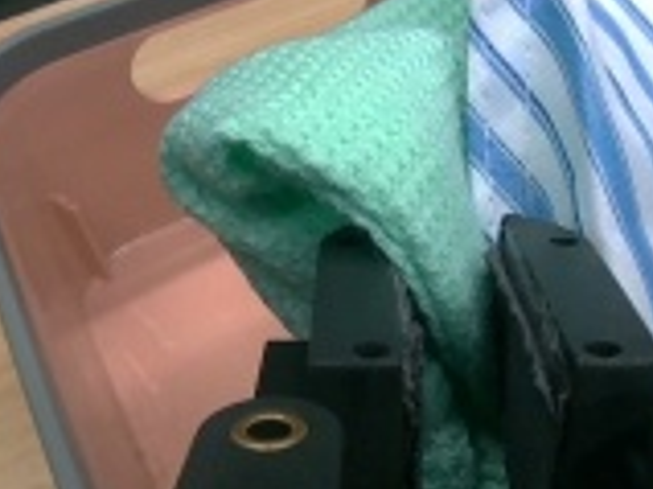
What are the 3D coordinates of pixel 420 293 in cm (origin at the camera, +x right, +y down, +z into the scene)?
(1.0, 0.5, 9.4)

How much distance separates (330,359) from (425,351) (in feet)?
0.066

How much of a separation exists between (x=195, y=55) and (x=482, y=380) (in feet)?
0.799

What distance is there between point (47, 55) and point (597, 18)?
186mm

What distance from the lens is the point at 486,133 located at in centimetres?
10.6

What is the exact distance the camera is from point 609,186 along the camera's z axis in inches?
4.39

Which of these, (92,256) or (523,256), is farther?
(92,256)

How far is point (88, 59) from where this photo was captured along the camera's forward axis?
0.905ft

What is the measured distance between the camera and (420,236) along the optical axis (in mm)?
92

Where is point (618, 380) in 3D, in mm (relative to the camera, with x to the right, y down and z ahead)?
(25, 12, 74)

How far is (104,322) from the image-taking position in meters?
0.301

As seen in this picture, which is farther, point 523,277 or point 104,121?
point 104,121

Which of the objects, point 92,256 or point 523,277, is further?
point 92,256

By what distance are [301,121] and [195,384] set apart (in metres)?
0.197

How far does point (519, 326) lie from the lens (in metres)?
0.089

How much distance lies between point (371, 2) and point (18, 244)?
14.5 cm

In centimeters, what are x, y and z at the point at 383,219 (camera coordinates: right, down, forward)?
(0.6, -0.2, 9.2)

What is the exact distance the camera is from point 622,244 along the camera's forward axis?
110 mm

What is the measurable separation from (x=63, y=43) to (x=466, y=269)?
8.08 inches

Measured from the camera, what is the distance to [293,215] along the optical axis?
10.2 cm

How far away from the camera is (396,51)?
0.349 feet
